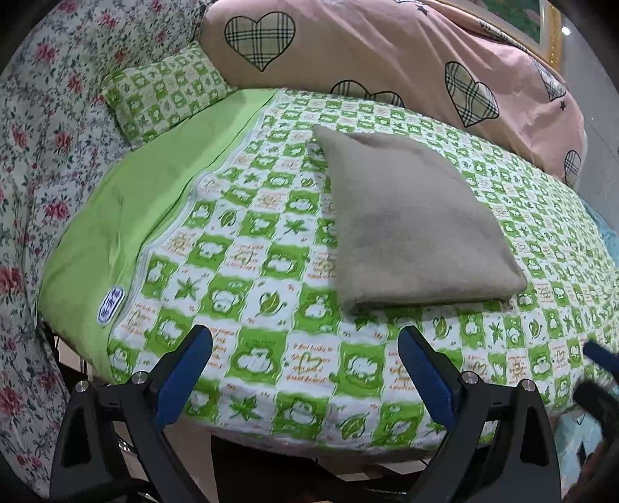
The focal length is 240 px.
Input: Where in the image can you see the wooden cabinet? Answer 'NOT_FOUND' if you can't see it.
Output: NOT_FOUND
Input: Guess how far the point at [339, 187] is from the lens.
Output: Approx. 277 mm
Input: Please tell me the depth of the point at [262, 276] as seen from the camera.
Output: Approx. 233 mm
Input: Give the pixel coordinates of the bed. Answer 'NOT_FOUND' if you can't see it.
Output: [247, 271]
